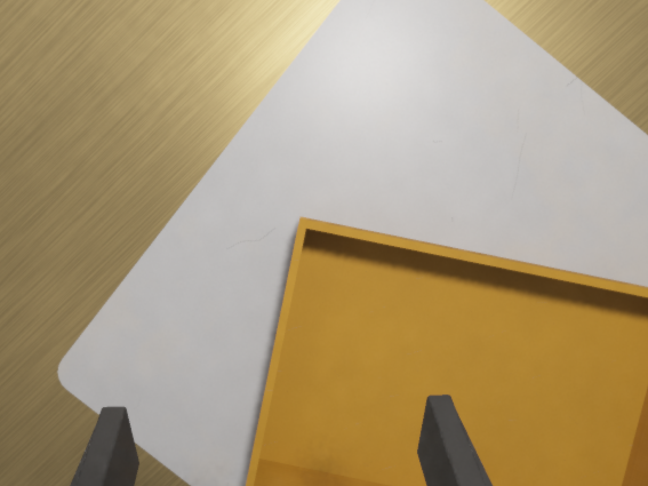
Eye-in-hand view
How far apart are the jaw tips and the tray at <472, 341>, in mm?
about 203mm
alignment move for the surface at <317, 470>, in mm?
24mm right, 168mm down
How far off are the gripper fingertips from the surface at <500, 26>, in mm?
about 269mm
